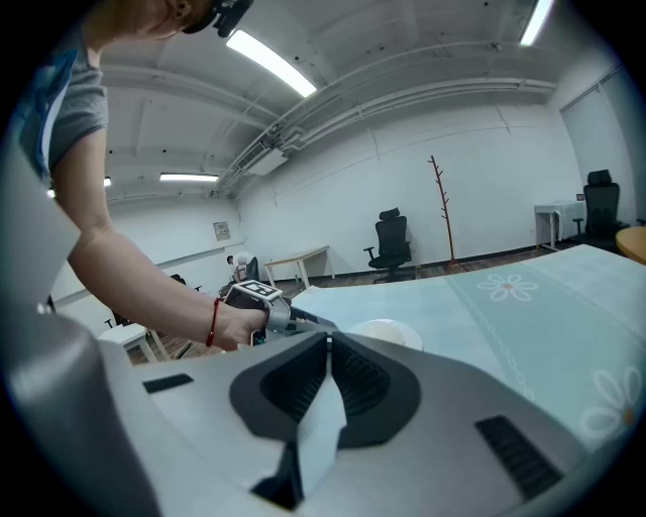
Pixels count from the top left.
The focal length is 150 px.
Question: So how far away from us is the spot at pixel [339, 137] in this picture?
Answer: 2.34m

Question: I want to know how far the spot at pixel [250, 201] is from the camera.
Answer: 3.75m

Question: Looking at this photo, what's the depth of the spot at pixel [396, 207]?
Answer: 2.24m

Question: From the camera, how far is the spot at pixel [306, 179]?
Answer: 2.85m

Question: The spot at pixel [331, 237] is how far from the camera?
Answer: 2.91m

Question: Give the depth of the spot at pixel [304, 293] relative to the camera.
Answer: 0.58m

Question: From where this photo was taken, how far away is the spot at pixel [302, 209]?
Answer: 3.06m

